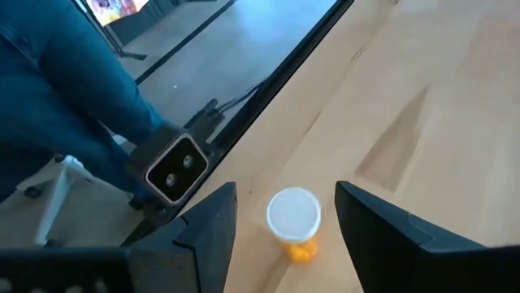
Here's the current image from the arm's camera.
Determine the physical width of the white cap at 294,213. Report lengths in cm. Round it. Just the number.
3
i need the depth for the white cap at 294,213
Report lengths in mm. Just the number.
130
